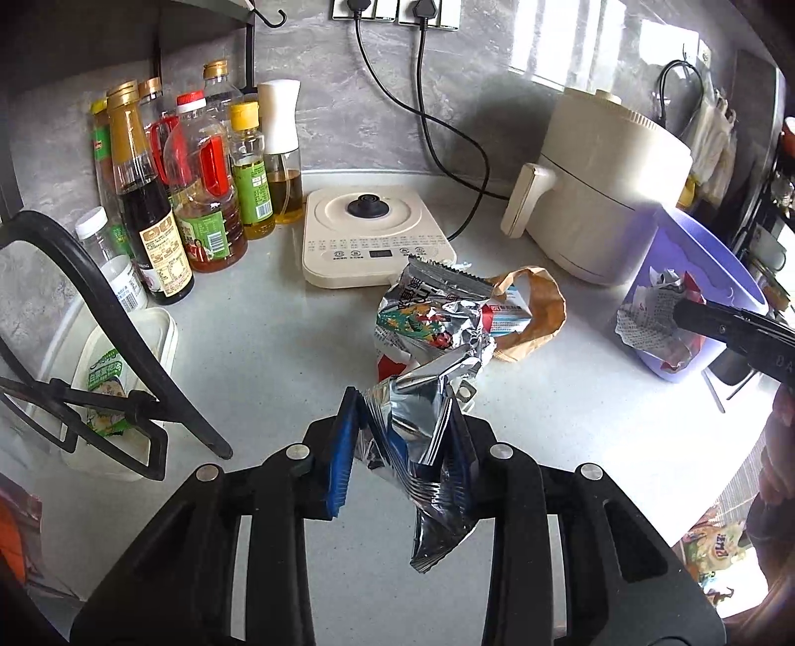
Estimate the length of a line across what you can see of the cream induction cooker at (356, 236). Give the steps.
True span ≈ 17.1 cm
Opposite edges: (302, 238), (444, 234)
Apparent span = sqrt((444 - 302)^2 + (238 - 234)^2) = 142 px
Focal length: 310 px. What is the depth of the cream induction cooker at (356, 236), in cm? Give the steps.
Distance = focal length * true span / apparent span = 310 * 17.1 / 142 = 37.3 cm
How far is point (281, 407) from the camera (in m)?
0.223
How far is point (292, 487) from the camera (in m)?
0.063
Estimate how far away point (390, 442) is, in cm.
9.9
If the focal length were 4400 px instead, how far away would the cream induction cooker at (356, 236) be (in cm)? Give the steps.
Distance = focal length * true span / apparent span = 4400 * 17.1 / 142 = 529.9 cm
